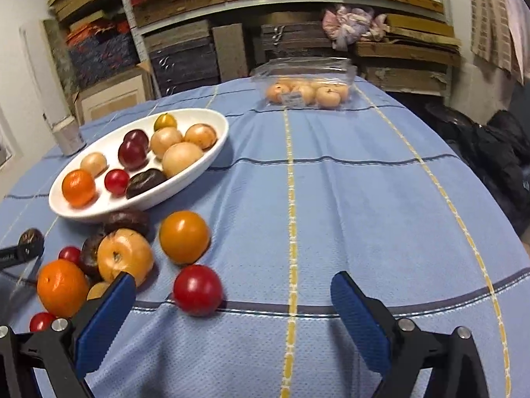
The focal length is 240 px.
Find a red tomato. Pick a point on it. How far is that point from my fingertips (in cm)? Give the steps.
Where the fingertips would meet: at (234, 273), depth ≈ 12.9 cm
Red tomato: at (197, 290), depth ≈ 13.1 cm
Forward = object depth − fingertip depth = 13.1 − 12.9 = 0.2 cm
Right of the fingertips ≈ -2.1 cm
Down from the fingertips ≈ 1.1 cm
Total distance = √(forward² + right² + down²) = √(0.2² + (-2.1)² + 1.1²) = 2.4 cm
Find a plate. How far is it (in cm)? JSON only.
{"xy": [143, 206], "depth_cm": 20.7}
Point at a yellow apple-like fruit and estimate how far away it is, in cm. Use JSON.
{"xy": [125, 255], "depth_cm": 15.5}
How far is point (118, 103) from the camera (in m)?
1.252
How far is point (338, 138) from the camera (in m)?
0.272
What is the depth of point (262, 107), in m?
0.395
